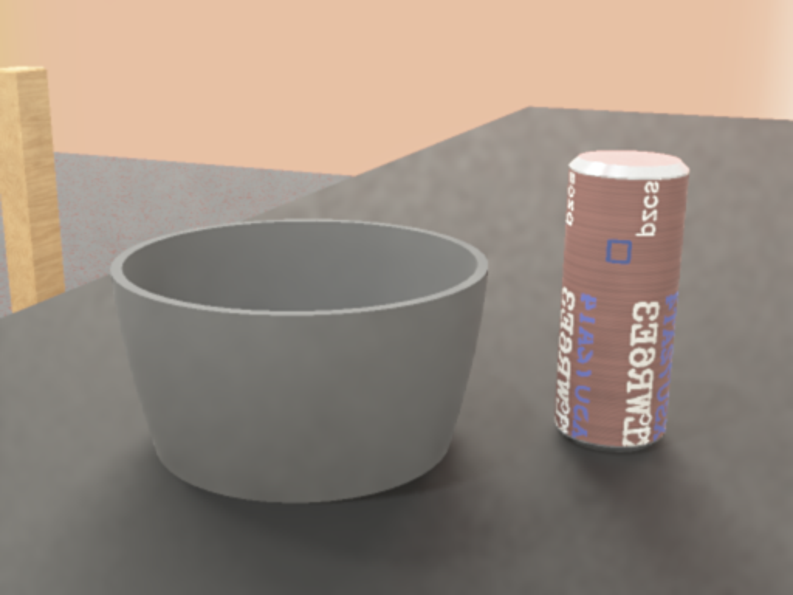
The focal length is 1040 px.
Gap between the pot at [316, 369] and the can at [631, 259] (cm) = 3.6
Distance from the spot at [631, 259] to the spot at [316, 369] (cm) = 14.9
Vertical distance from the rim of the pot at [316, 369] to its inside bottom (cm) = 8.4
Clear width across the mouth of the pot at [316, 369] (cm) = 16.1
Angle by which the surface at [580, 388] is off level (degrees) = 90
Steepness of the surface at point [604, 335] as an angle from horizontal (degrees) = 90
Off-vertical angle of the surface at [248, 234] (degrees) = 3
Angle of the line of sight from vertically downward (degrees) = 73
